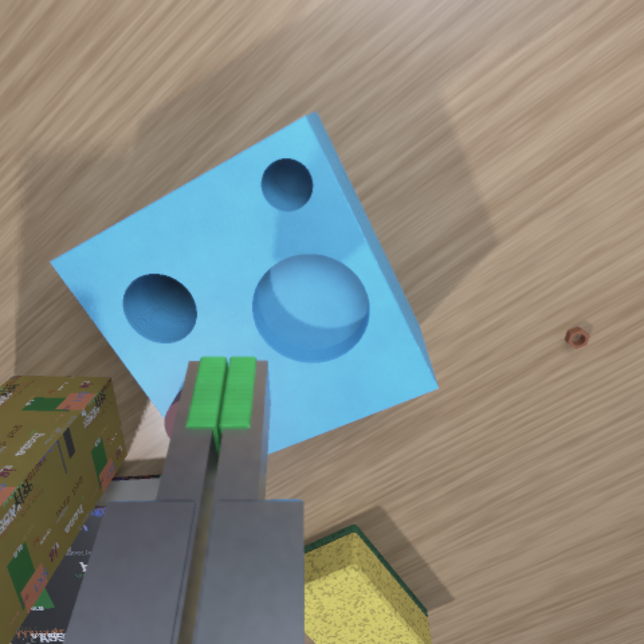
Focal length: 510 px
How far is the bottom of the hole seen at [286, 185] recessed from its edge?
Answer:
0.033 m
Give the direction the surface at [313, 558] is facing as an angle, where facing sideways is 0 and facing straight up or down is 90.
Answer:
1°
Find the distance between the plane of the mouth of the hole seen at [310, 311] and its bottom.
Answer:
0.014 m
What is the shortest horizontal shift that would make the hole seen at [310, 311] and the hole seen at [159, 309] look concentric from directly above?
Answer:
0.062 m
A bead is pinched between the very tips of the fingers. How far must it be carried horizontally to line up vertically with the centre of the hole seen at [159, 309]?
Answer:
0.040 m
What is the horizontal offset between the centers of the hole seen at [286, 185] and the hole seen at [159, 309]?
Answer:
0.073 m
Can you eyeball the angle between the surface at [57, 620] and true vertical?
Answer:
90°
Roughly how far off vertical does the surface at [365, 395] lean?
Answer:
90°
